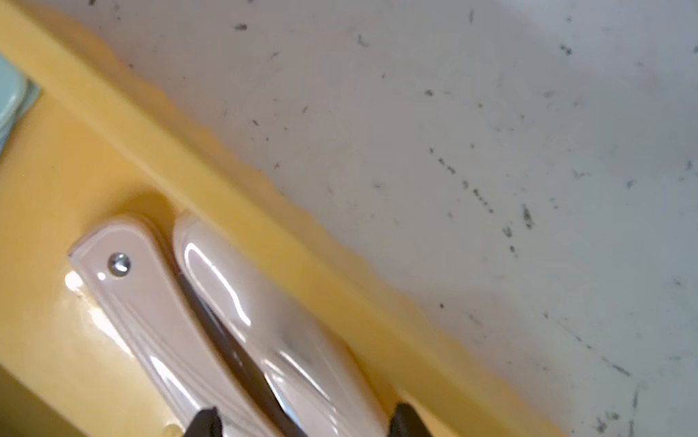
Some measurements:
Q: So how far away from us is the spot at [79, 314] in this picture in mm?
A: 122 mm
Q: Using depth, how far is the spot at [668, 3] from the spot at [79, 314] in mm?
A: 165 mm
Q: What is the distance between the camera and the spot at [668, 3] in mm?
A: 113 mm
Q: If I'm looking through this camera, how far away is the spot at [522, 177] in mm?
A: 122 mm
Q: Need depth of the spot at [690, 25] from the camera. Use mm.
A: 115 mm
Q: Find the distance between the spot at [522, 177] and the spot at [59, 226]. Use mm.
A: 122 mm
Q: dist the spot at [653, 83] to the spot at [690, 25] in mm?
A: 14 mm
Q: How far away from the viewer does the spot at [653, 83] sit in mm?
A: 118 mm
